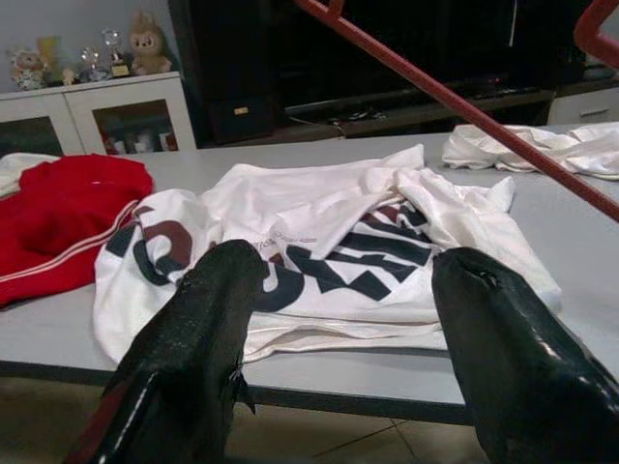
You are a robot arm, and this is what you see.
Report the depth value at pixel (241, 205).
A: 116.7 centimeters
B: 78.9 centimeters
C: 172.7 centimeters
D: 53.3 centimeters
D: 53.3 centimeters
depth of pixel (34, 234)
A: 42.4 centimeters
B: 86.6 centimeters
A: 42.4 centimeters
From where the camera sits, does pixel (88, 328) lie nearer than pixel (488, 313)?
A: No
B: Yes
A: No
